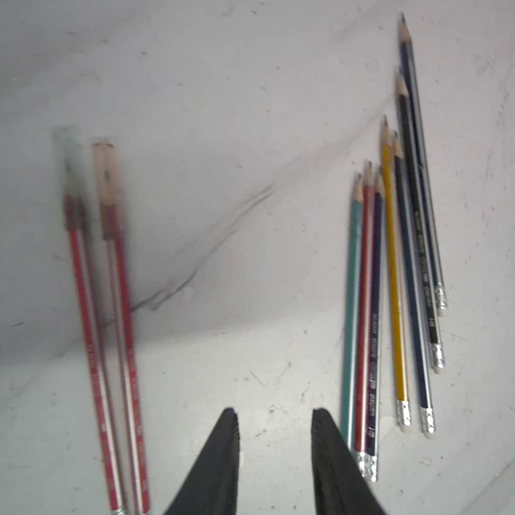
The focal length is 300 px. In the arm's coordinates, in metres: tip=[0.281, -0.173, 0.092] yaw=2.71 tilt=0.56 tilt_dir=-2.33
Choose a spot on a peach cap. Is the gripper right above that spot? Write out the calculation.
Peach cap: at (104, 168)
Where the gripper would land: (252, 359)
Error right in the picture ≈ -0.081 m
Error up in the picture ≈ 0.099 m
Picture right, in the arm's axes = (cos(yaw), sin(yaw)) = (cos(2.71), sin(2.71)) = (-0.908, 0.418)
Picture up, in the arm's axes = (-sin(yaw), cos(yaw)) = (-0.418, -0.908)
Move = error right * picture right + error up * picture up = -0.081 * (-0.908, 0.418) + 0.099 * (-0.418, -0.908) = (0.032, -0.124) m
Target = tip + move = (0.281, -0.173) + (0.032, -0.124) = (0.313, -0.297) m
Length of the move = sqrt(0.032^2 + (-0.124)^2) = 0.128 m
Lined up (within 0.02 m)? 0.128 >= 0.02, so no
